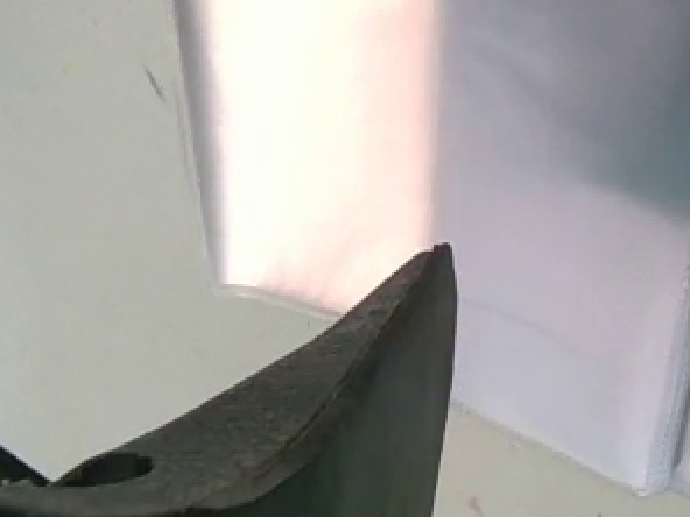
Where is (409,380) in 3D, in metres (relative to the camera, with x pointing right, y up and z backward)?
(0.008, -0.014, -0.116)

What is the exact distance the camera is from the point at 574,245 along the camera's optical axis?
0.172m

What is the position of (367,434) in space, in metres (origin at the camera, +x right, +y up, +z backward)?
(0.002, -0.016, -0.096)

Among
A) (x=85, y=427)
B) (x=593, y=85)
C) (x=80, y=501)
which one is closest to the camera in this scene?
(x=80, y=501)

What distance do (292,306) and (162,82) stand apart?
0.072m

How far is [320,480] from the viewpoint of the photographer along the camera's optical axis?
8.2cm

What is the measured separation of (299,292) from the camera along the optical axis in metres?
0.237

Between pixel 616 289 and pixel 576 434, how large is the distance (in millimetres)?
34

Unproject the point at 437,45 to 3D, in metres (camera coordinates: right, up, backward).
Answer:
(0.016, 0.038, -0.180)

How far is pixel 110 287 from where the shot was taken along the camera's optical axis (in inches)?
13.03

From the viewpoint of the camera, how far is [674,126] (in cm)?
14.9

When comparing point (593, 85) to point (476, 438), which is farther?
point (476, 438)

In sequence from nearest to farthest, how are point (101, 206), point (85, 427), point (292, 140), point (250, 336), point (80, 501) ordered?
point (80, 501), point (292, 140), point (250, 336), point (101, 206), point (85, 427)

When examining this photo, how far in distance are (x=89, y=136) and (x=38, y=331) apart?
0.314ft

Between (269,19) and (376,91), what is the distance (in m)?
0.027

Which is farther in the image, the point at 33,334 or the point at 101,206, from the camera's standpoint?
the point at 33,334

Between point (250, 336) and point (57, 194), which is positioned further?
point (57, 194)

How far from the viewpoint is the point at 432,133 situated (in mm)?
188

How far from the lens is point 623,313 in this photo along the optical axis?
16.9 cm

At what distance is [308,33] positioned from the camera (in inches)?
7.78

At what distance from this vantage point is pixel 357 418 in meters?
0.092

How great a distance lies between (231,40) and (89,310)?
6.17 inches
